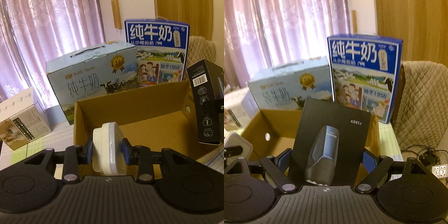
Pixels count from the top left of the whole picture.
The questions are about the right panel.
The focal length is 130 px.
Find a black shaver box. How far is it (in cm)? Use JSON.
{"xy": [332, 138], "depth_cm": 11.3}
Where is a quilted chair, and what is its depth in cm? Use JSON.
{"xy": [430, 107], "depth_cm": 45.5}
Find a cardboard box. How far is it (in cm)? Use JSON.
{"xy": [274, 127], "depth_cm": 39.9}
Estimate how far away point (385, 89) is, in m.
0.343
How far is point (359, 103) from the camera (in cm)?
43.7
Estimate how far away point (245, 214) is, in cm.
3.2
